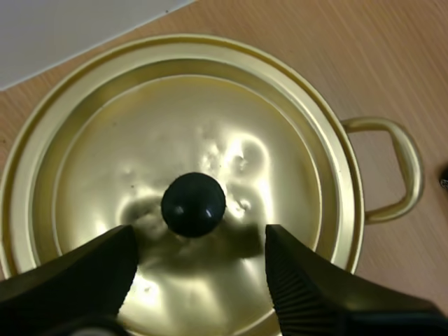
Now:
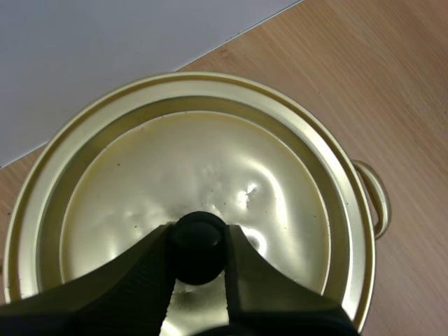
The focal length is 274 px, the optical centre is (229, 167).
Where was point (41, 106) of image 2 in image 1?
[41, 29]
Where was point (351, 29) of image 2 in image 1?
out of view
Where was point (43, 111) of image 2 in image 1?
[42, 34]
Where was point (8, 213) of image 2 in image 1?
[2, 141]
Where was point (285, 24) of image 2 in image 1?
out of view
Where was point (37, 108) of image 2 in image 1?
[36, 30]
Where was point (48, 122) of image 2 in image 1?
[48, 47]
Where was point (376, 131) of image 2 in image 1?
[413, 94]
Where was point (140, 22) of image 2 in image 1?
out of view
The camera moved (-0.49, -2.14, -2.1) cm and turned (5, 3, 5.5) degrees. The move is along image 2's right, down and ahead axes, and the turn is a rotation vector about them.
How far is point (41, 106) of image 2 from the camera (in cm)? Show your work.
Same point in image 1: (41, 29)
Lens distortion: small
With the camera's turn undone = (41, 29) rotated by (-5, -3, -5.5) degrees = (15, 72)
Shift in y = 72 − 106 = -34 px
Pixels from centre = 72 − 167 = -95 px
Depth = (focal length × move down − pixels from centre × move ahead) ÷ shift = (274 × (-2.14) − (-95) × (-2.1)) ÷ (-34) = (-586.36 − 199.5) ÷ (-34) = -785.86 ÷ (-34) = 23.1 cm
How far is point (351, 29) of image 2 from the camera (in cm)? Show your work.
Same point in image 1: out of view, so can't triangulate
Estimated depth ≈ 28.4 cm
